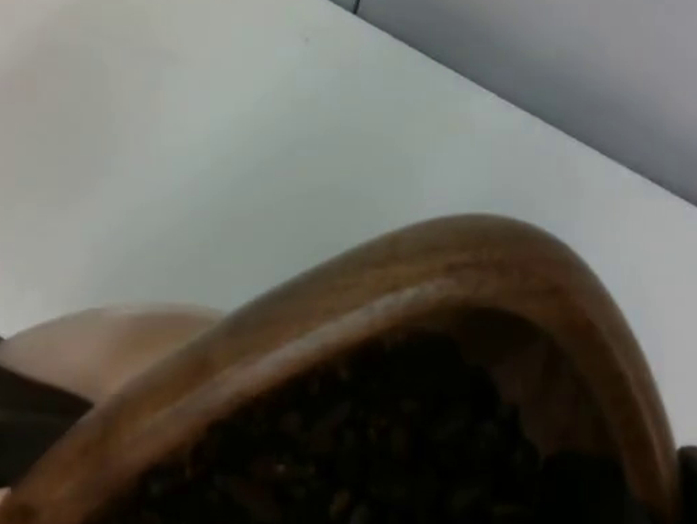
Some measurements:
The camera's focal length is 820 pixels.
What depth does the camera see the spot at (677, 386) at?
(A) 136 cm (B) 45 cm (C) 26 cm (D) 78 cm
(B)
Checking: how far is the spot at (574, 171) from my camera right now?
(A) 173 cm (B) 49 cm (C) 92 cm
(B)
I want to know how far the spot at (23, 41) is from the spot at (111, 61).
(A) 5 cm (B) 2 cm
(A)
